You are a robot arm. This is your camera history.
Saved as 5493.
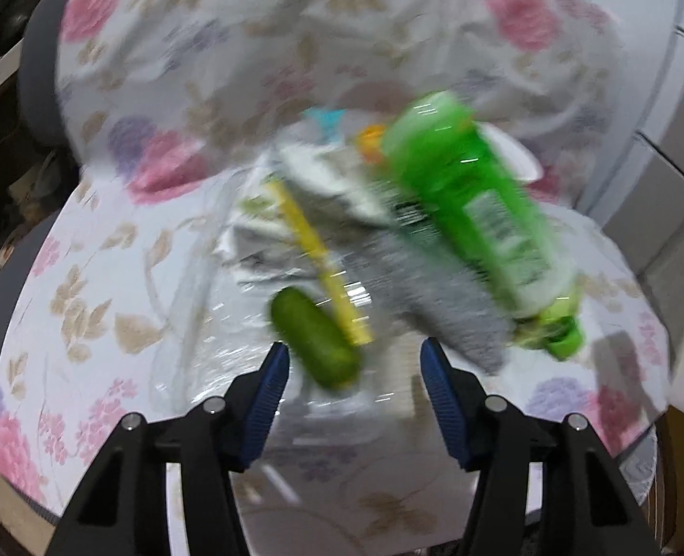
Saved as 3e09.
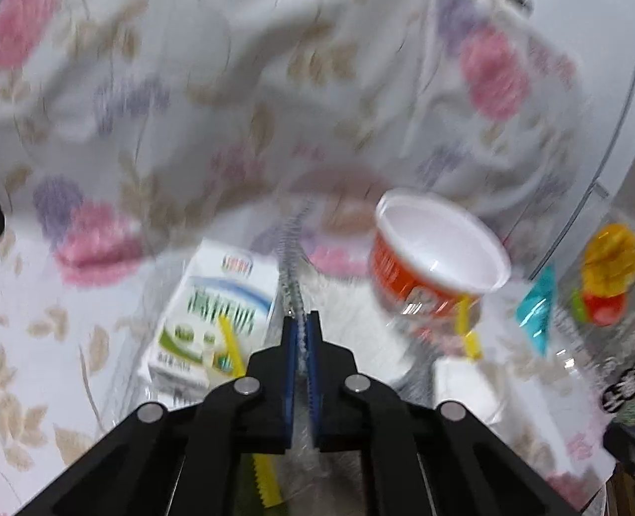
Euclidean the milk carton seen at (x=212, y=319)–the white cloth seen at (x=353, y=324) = 9 cm
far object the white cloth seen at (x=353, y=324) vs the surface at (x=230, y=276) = The surface at (x=230, y=276)
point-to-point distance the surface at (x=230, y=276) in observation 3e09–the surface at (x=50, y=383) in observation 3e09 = 17 cm
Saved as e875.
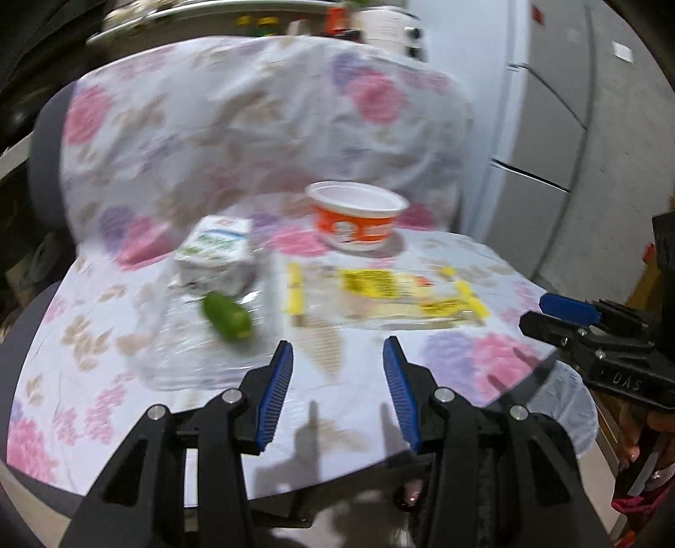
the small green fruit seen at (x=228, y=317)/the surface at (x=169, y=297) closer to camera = The small green fruit seen at (x=228, y=317)
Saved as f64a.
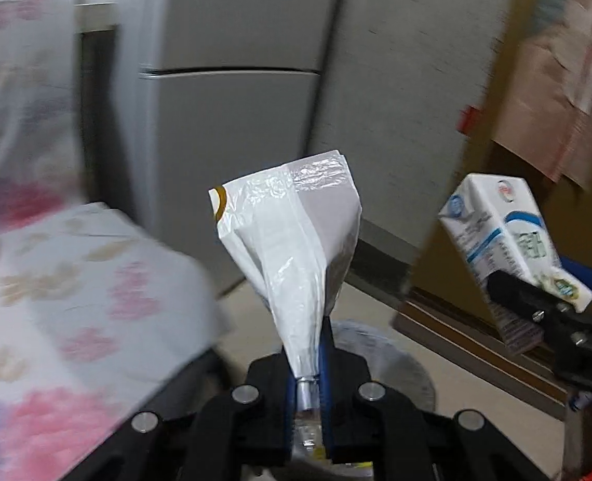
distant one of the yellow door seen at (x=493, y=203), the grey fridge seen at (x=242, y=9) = The grey fridge
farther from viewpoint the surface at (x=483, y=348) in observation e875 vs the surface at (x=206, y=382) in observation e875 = The surface at (x=483, y=348) in observation e875
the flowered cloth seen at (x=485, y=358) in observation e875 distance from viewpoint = 22 cm
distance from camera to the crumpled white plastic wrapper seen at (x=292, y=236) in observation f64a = 14 cm
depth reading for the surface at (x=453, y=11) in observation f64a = 59 cm
